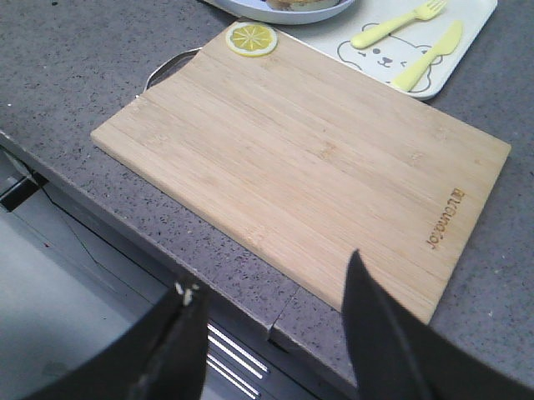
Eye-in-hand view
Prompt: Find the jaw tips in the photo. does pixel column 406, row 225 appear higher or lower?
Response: higher

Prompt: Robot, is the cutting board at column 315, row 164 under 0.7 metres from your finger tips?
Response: yes

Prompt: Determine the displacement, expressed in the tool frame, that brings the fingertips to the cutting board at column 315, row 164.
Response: right 0.042 metres; down 0.039 metres; forward 0.265 metres

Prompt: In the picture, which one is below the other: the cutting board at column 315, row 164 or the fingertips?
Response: the fingertips

